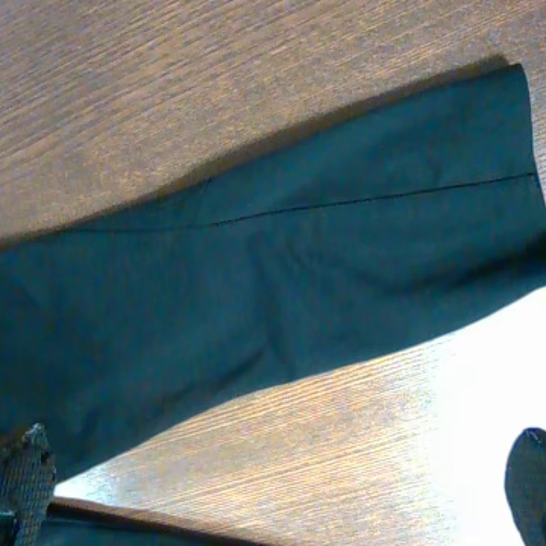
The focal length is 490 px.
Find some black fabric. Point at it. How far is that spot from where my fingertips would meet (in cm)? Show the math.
Where the fingertips would meet: at (278, 451), depth ≈ 9.5 cm
Black fabric: at (335, 252), depth ≈ 28.8 cm
Ahead = object depth - fingertip depth = 28.8 - 9.5 = 19.3 cm
Right of the fingertips ≈ 3.3 cm
Down from the fingertips ≈ -4.6 cm
Total distance = √(ahead² + right² + down²) = √(19.3² + 3.3² + (-4.6)²) = 20.1 cm
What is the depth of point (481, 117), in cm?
26.0
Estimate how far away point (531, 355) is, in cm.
29.0
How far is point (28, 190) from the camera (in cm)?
30.3
